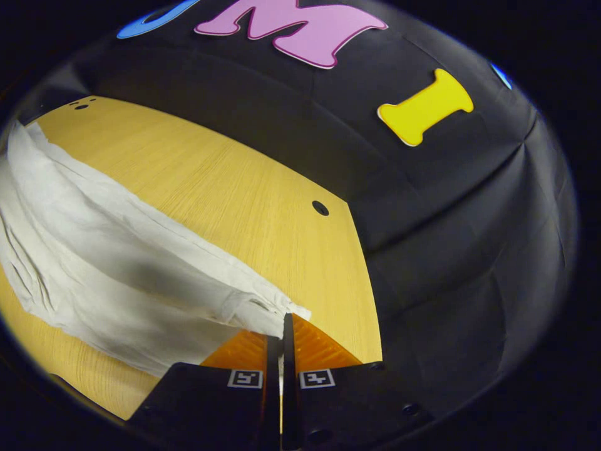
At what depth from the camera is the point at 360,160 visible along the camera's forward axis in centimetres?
45.5

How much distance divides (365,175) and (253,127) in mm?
308

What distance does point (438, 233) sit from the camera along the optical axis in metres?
0.533

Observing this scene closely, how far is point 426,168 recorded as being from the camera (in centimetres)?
44.3

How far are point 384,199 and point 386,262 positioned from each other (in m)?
0.237

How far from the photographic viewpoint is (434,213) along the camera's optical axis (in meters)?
0.542

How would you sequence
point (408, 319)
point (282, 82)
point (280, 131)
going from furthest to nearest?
point (408, 319)
point (280, 131)
point (282, 82)

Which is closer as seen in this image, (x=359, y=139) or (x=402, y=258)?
(x=359, y=139)

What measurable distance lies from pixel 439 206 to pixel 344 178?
33.5cm

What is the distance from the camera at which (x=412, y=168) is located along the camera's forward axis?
1.481 feet

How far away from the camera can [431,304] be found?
49.8cm

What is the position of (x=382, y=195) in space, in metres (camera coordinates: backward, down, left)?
(-0.535, -0.098, -0.237)

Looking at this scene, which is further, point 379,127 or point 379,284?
point 379,284

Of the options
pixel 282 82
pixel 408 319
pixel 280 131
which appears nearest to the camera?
pixel 282 82

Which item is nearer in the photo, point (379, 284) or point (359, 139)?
point (359, 139)

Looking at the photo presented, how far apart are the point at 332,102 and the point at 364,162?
186 millimetres

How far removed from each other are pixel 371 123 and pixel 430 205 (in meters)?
0.345

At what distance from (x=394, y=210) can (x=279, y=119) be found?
439 millimetres

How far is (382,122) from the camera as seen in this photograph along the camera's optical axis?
36.1 cm

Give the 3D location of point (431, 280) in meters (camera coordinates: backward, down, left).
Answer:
(-0.519, 0.193, -0.425)

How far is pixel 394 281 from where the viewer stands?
0.593 metres

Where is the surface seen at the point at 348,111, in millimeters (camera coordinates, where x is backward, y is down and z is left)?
(-353, -271, -108)

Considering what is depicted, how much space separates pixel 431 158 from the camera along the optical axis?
1.363ft
